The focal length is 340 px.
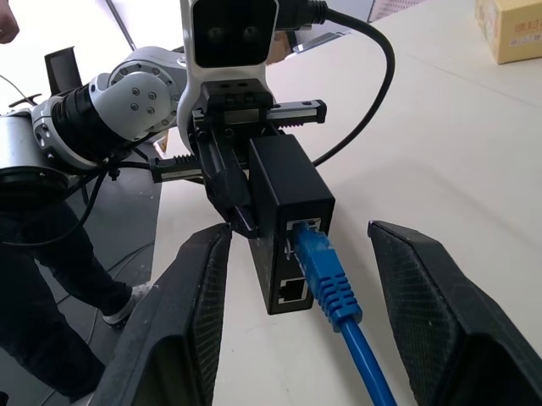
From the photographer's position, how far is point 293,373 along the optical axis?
0.197 meters

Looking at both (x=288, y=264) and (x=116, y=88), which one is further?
(x=116, y=88)

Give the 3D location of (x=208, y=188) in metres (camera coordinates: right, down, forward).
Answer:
(-0.026, -0.007, 0.152)

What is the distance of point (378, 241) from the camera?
0.309ft

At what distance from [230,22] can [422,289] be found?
0.135 metres

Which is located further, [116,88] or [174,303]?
[116,88]

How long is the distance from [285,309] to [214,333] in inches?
3.31

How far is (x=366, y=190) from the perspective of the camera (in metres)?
0.292

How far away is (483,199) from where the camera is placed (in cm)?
24.9

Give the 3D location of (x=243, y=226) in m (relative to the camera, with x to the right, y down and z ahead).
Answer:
(-0.009, 0.009, 0.134)

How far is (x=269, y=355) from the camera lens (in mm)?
211

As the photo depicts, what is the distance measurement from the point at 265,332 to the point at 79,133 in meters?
0.201

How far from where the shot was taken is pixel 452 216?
24.5 centimetres

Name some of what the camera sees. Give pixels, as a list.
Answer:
- blue Ethernet cable (335, 292)

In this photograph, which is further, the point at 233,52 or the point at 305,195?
the point at 233,52

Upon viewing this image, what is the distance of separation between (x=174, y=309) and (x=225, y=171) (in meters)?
0.086

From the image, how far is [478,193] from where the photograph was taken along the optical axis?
255 mm

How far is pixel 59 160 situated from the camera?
26.2cm
